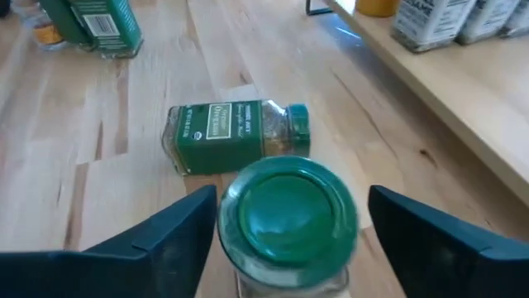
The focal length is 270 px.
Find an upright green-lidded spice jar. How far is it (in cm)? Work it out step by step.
Pixel: (288, 217)
Endpoints: (218, 226), (358, 226)
Size in pixels = 358 − 218 = 140 px
True size ≈ 4.4 cm
Depth = focal length × true size ÷ size in pixels = 270 × 4.4 ÷ 140 = 8.5 cm
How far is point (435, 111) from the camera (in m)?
0.21
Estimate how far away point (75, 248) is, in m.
0.18
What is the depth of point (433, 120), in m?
0.25
